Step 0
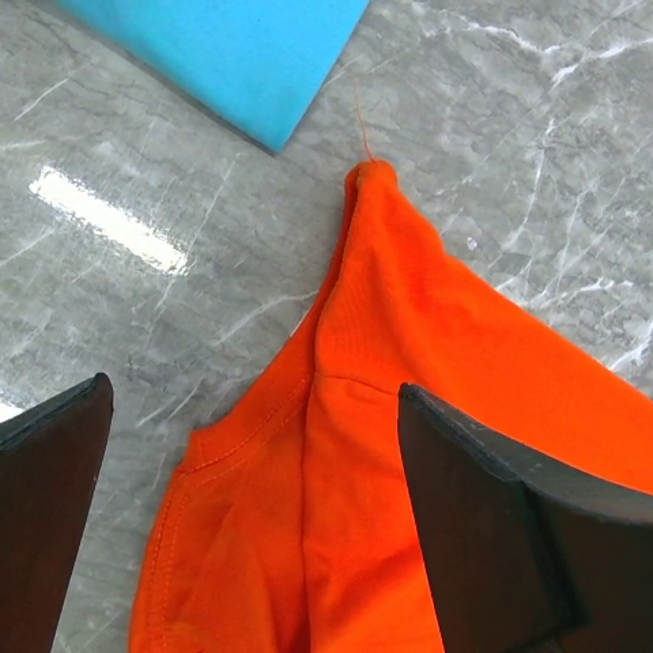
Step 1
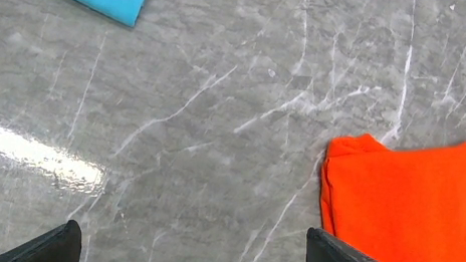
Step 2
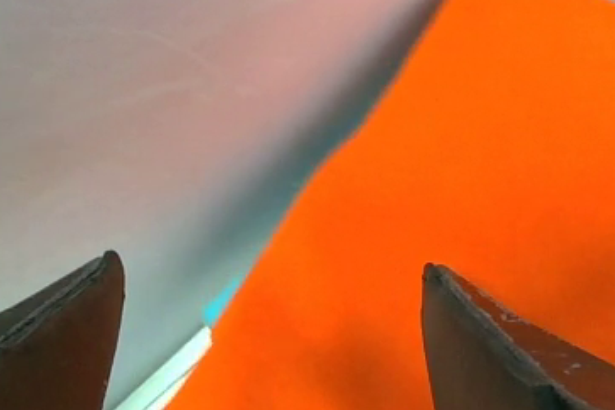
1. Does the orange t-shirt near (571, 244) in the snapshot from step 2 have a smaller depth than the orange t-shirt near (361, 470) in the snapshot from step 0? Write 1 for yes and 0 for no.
1
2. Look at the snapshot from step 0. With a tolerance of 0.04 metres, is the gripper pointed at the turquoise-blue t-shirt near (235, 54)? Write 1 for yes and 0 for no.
1
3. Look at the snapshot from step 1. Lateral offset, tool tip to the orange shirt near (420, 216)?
right: 0.200 metres
